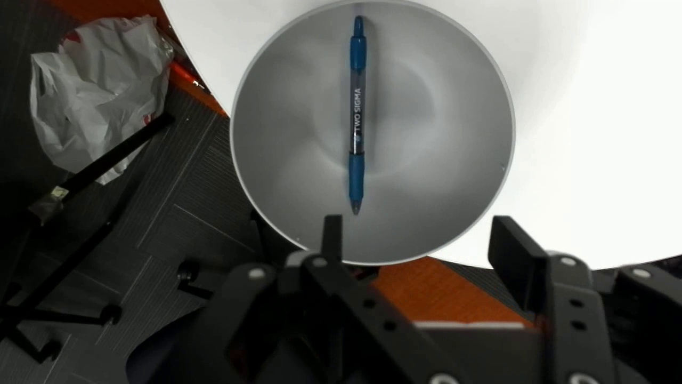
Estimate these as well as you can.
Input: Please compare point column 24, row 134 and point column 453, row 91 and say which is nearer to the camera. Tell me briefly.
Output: Point column 453, row 91, it seems.
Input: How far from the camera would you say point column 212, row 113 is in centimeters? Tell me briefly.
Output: Point column 212, row 113 sits about 111.2 centimeters away.
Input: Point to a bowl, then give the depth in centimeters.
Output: column 471, row 133, 26.2 centimeters
